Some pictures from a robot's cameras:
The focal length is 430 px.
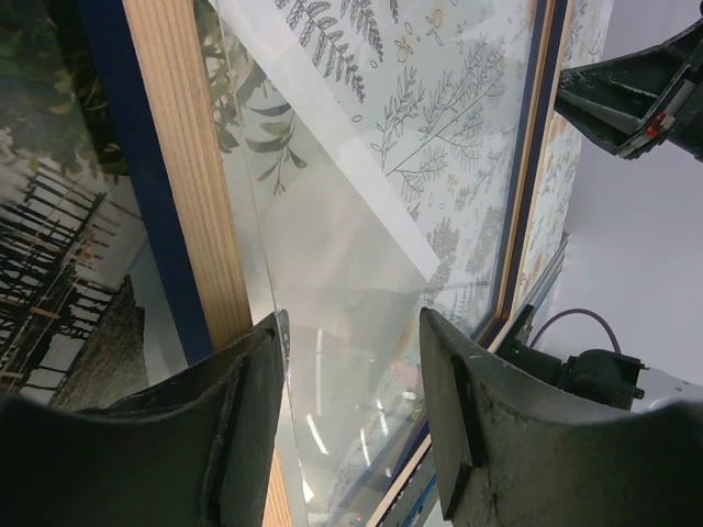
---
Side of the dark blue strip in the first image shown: left.
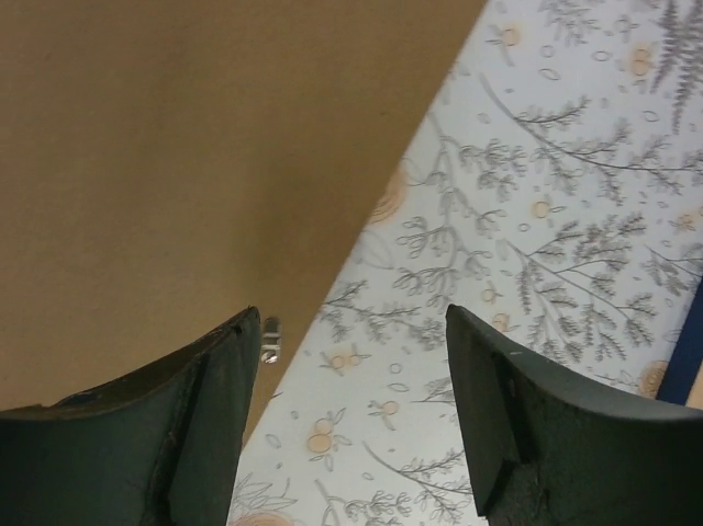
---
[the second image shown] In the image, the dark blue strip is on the right.
